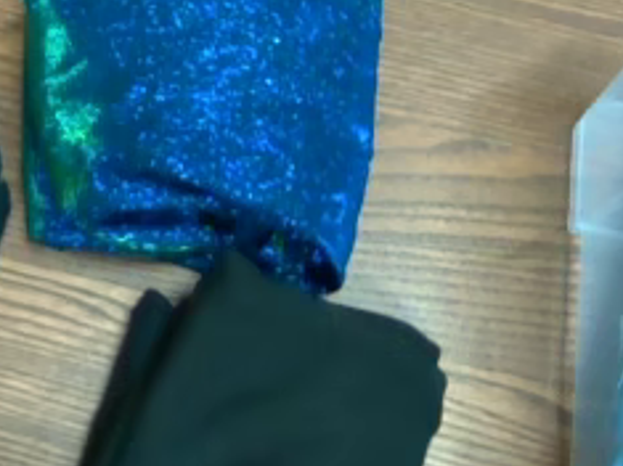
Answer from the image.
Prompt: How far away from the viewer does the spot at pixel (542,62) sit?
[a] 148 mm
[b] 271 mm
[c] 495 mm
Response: [c] 495 mm

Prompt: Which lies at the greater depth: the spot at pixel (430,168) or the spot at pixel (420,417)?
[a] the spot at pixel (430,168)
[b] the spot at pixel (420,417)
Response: [a] the spot at pixel (430,168)

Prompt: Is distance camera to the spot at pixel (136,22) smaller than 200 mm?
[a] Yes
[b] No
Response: [b] No

